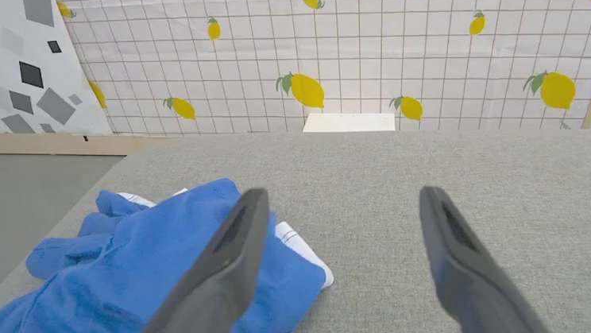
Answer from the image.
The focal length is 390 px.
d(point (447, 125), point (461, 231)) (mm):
896
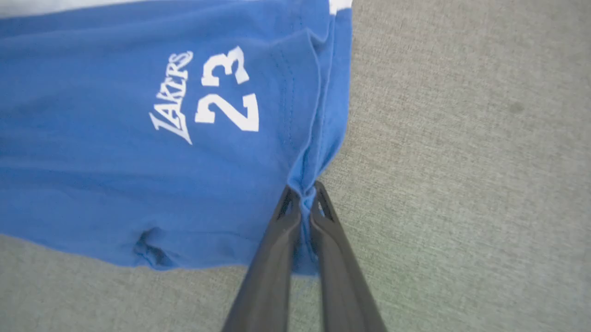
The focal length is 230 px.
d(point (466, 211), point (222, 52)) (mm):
147
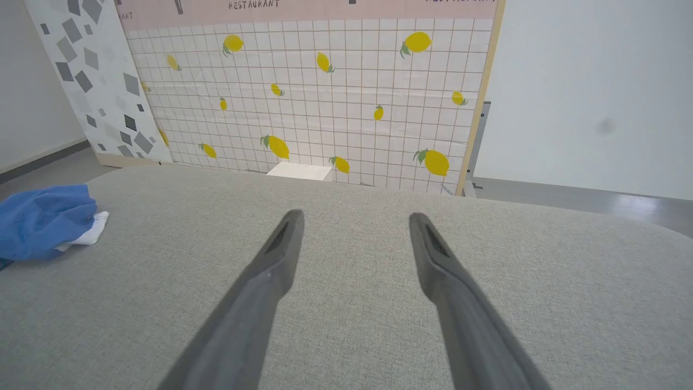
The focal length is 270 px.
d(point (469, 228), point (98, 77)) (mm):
1510
